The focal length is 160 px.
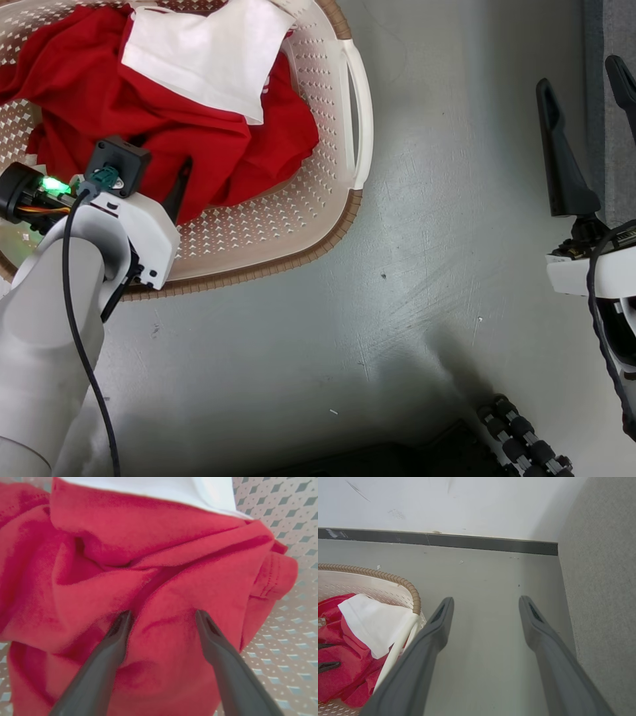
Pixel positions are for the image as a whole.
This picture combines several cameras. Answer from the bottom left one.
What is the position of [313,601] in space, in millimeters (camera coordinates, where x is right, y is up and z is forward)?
(107, -4, 105)

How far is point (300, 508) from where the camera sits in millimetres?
96

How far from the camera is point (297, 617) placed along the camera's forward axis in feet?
0.365

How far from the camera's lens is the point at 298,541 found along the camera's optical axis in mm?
107

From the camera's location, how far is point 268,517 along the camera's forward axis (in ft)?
0.376

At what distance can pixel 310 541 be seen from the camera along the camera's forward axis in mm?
100

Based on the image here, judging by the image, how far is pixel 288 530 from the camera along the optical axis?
0.109m

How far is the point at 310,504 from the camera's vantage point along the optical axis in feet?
0.298

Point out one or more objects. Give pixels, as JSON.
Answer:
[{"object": "red clothing", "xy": [167, 577]}]

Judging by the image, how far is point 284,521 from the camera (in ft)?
0.354
